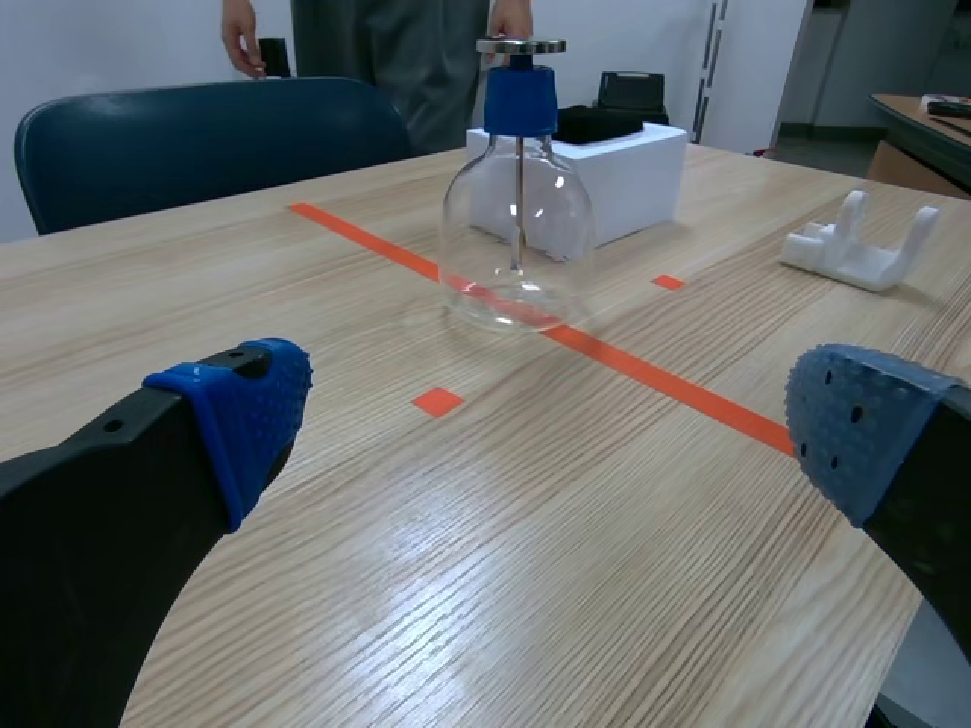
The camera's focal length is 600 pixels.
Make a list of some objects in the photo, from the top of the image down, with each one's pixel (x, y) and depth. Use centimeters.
- blue chair: [94, 158]; 55.6 cm
- white box: [631, 182]; 47.2 cm
- clear glass bottle: [518, 232]; 31.1 cm
- white plastic holder: [836, 251]; 43.1 cm

